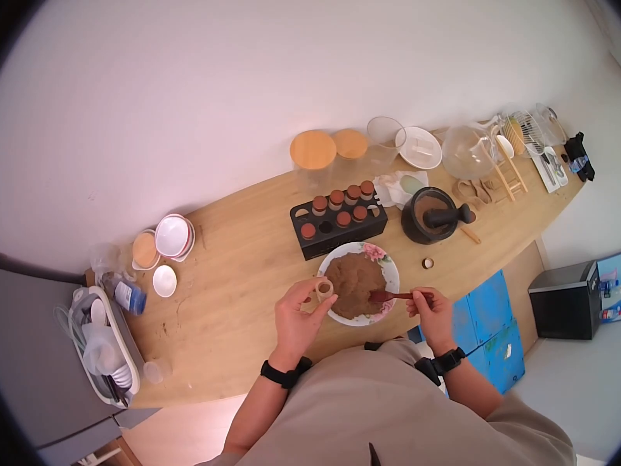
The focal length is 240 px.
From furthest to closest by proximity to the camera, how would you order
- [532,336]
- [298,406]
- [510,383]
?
[532,336], [510,383], [298,406]

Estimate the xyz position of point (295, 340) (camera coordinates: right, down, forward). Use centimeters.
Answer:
(-2.6, 17.0, 35.3)

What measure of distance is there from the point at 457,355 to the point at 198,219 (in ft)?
2.309

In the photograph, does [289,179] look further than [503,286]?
No

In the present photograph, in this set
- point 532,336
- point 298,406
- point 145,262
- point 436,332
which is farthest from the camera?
point 532,336

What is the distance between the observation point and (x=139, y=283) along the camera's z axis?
0.583 metres

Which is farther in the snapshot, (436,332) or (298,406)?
(436,332)

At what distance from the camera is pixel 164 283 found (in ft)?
1.855

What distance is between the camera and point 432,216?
537mm

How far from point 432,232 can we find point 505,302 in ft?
3.817

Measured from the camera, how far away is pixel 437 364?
369mm

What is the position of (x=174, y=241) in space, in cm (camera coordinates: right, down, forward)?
(-35.9, 2.3, 55.8)

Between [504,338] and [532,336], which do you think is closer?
[504,338]

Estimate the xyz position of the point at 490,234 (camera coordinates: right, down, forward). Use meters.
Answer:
(0.576, 0.006, 0.605)

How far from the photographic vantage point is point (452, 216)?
0.504 meters

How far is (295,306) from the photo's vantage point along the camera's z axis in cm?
36.8

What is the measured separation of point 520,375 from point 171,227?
219.9 cm

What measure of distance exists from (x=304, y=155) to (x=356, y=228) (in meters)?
0.201

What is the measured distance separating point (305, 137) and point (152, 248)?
1.673 feet

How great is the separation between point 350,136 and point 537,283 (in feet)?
7.171

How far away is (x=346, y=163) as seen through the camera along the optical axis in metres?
0.594

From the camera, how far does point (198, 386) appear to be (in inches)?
19.98

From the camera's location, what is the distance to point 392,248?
592mm
